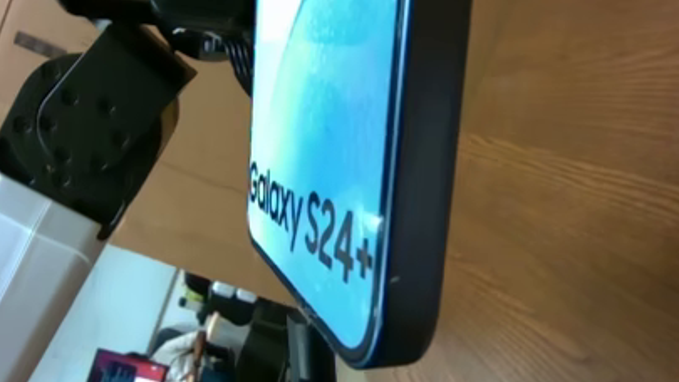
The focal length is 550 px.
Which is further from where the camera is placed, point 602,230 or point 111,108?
point 602,230

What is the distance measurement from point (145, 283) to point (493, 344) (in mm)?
3365

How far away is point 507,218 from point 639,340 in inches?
10.14

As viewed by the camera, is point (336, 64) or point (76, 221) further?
point (76, 221)

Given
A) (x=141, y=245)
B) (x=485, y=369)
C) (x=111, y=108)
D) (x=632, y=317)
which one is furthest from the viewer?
(x=141, y=245)

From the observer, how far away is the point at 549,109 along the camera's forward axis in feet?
2.196

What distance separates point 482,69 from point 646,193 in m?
0.464

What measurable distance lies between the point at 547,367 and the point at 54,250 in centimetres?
44.8

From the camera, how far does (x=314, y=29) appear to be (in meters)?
0.079

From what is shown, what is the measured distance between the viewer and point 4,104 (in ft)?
2.429

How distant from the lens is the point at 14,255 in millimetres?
238

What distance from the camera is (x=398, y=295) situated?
0.055 metres

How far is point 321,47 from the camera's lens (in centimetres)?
7.6

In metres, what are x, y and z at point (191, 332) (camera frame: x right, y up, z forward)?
(-1.007, -0.969, 3.663)

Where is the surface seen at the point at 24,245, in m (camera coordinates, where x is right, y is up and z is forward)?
(-0.140, -0.024, 0.238)

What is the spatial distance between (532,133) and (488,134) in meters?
0.107

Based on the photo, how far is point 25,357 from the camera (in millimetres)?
255

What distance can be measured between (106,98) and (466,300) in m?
0.562

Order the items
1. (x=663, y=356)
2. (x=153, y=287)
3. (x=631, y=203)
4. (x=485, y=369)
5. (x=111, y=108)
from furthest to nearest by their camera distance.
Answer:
(x=153, y=287) > (x=485, y=369) > (x=631, y=203) > (x=663, y=356) > (x=111, y=108)

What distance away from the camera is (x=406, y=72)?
0.172 feet

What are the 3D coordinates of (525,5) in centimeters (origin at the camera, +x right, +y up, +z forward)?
(28.0, 27.8, 83.0)

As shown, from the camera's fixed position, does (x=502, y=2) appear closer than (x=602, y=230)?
No

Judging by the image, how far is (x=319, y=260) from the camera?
0.241 ft
